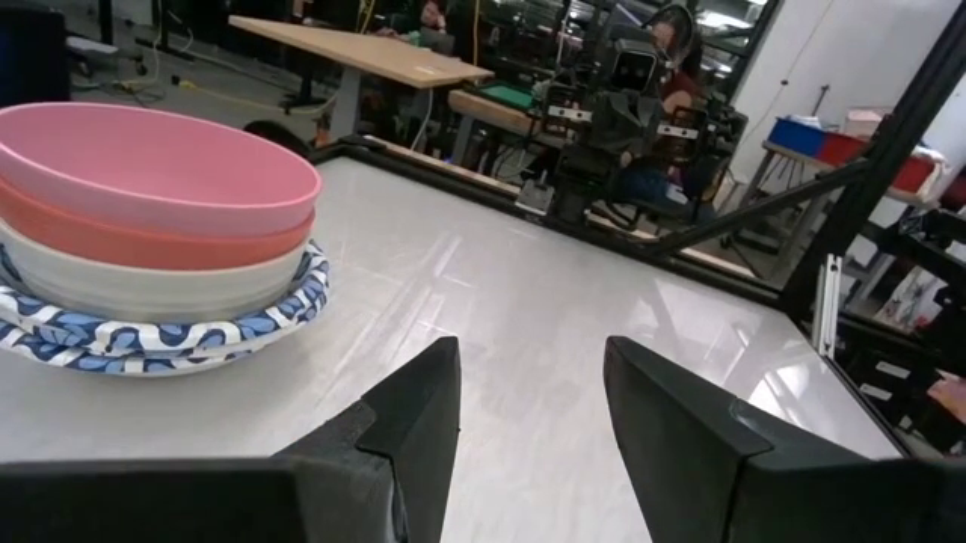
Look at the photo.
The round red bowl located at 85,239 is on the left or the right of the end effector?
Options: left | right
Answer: left
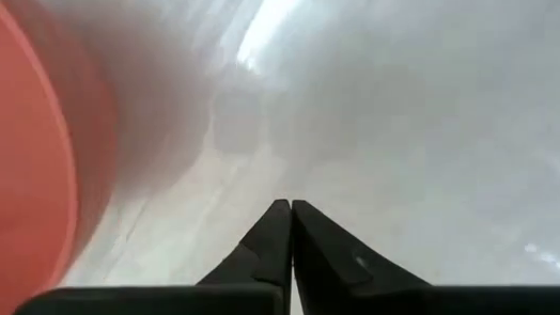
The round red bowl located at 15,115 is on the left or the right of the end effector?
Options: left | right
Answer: left
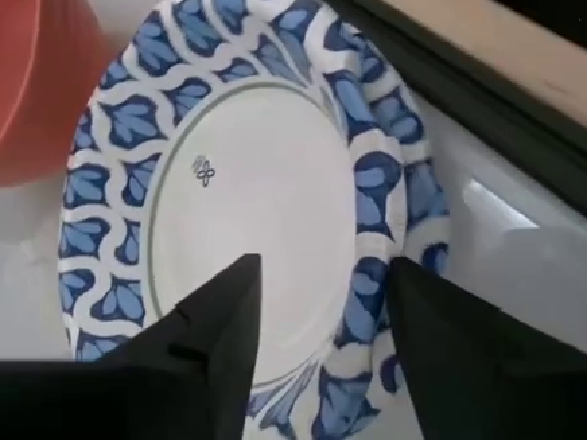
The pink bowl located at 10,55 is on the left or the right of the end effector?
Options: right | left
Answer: left
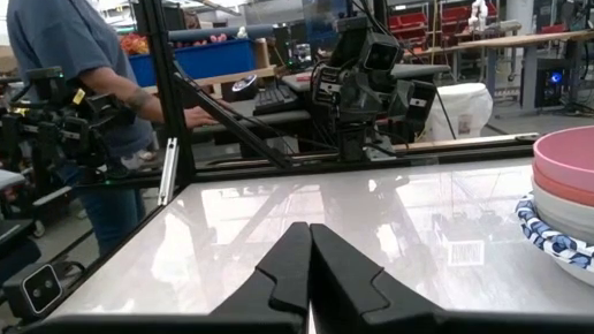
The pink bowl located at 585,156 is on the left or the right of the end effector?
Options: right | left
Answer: right
